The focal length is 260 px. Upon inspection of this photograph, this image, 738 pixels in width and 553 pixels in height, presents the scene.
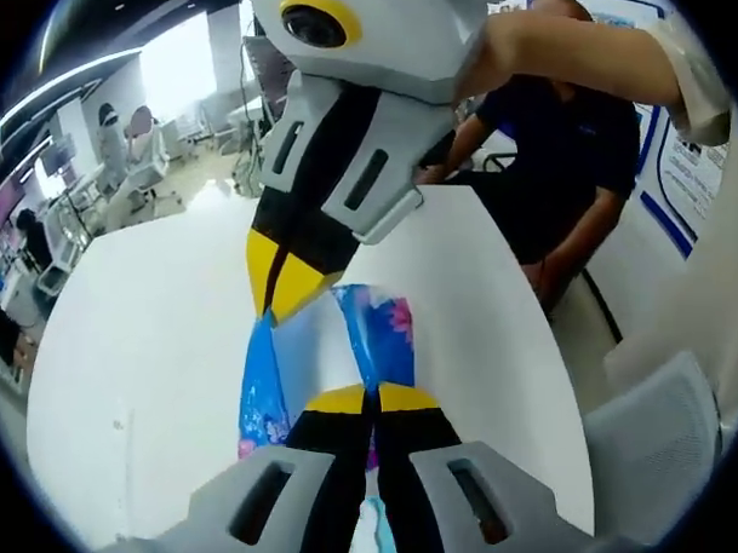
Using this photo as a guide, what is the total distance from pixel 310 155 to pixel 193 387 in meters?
0.293

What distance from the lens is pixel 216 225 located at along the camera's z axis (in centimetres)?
43.6

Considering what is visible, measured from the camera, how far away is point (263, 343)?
4.72 inches

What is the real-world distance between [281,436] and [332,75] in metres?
0.166

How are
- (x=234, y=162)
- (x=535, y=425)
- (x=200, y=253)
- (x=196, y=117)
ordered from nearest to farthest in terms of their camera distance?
(x=535, y=425)
(x=200, y=253)
(x=234, y=162)
(x=196, y=117)

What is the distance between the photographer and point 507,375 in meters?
0.239

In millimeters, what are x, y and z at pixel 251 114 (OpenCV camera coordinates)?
(-886, -1203, 1480)

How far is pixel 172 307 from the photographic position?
0.307 meters

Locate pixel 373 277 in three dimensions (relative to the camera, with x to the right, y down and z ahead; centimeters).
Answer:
(0.6, 0.2, 33.9)

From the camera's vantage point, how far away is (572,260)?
46.0 cm

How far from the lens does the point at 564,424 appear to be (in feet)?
0.615

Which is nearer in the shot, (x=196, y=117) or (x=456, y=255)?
(x=456, y=255)

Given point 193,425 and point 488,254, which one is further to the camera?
point 488,254

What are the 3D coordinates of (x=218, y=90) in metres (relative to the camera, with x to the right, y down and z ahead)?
(-2.498, -3.040, 2.810)

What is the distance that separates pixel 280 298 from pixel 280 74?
0.610m

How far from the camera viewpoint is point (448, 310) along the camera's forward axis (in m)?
0.301

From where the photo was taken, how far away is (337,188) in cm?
9.9

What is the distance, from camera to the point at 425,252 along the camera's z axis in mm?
367

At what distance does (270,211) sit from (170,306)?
34.0 centimetres

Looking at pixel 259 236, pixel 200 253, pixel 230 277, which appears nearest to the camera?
pixel 259 236

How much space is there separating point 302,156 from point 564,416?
34.2cm

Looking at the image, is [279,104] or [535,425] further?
[279,104]

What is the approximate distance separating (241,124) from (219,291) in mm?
2021
